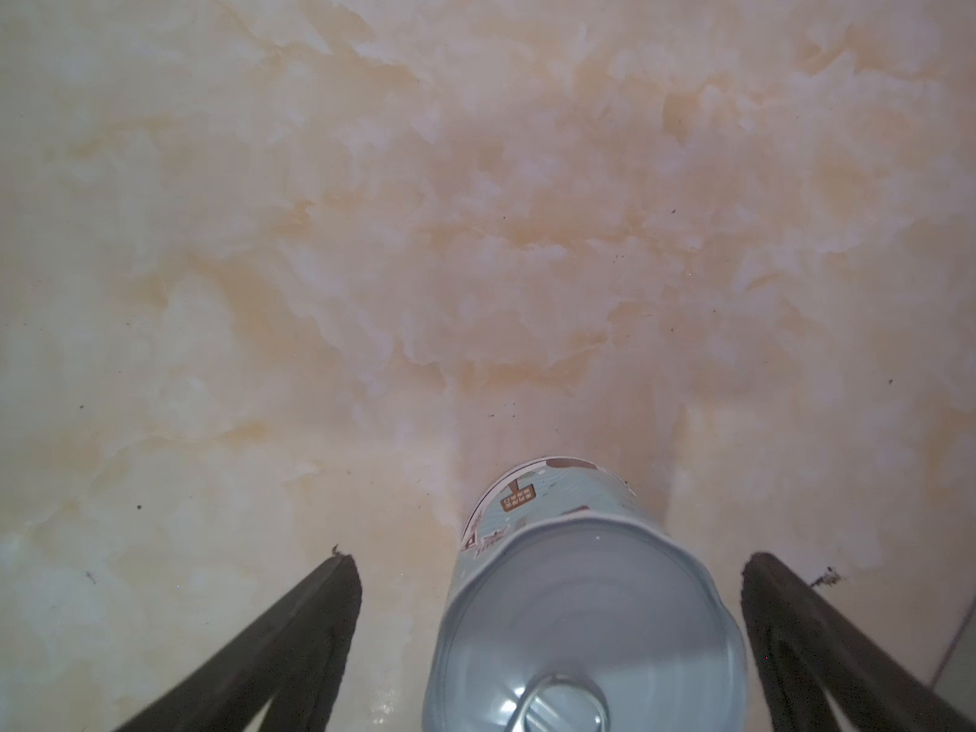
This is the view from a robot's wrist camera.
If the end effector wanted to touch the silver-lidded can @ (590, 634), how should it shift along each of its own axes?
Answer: 1.0 cm right, 0.3 cm down and 0.8 cm back
